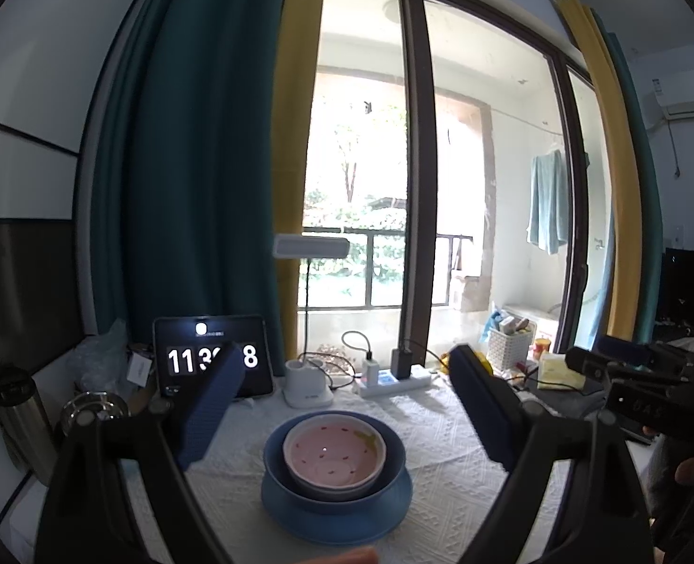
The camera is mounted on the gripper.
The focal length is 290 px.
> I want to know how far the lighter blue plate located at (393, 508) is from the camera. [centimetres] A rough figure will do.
~25 cm
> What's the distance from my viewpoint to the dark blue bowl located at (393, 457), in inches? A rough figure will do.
~12 in
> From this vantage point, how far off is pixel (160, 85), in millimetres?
~416 mm
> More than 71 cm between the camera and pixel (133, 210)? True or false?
False
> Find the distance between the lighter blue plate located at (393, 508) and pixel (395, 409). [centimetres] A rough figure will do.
~32 cm
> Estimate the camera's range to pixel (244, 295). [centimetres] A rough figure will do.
~59 cm
